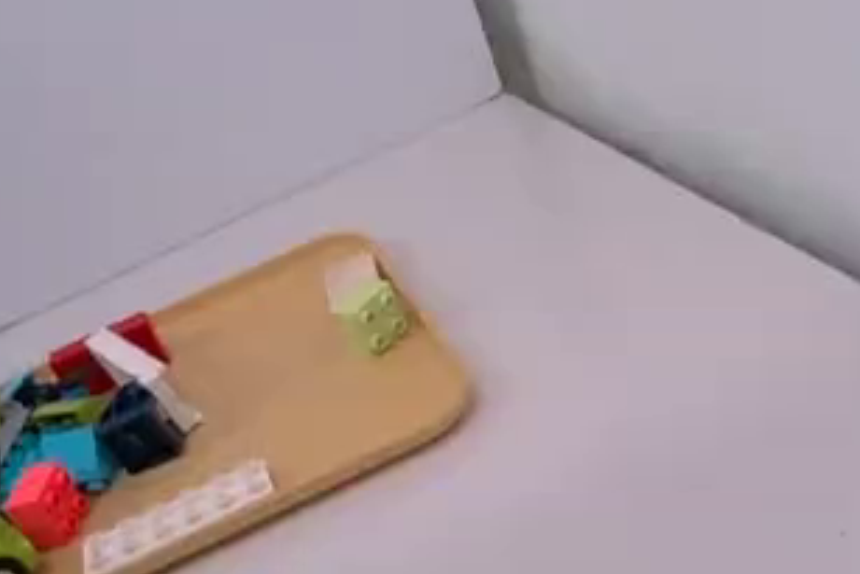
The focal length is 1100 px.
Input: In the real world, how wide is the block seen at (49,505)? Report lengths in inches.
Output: 1.6
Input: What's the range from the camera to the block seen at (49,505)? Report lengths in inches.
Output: 21.4
